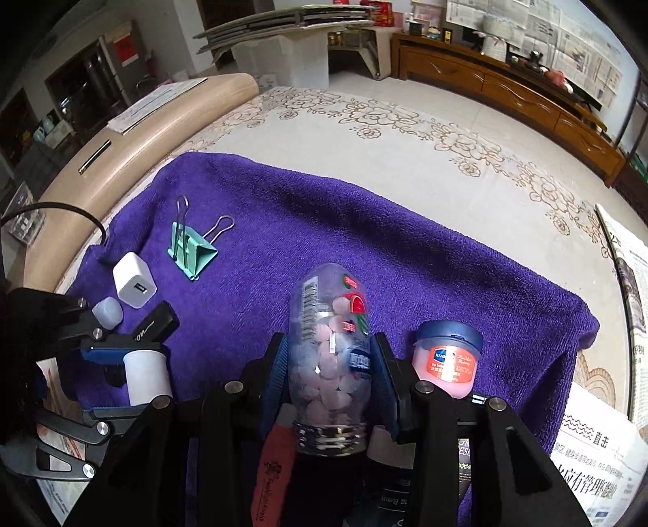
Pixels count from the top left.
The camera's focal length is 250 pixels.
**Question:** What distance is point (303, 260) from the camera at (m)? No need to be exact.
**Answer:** about 0.15 m

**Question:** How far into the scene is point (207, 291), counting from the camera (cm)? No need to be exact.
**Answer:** about 15 cm

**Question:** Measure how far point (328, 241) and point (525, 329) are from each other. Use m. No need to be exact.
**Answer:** about 0.13 m

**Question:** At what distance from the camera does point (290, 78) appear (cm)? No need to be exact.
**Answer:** about 99 cm

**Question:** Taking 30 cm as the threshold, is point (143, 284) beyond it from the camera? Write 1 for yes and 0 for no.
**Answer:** 0

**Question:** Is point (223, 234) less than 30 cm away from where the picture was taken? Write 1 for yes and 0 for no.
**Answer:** 1

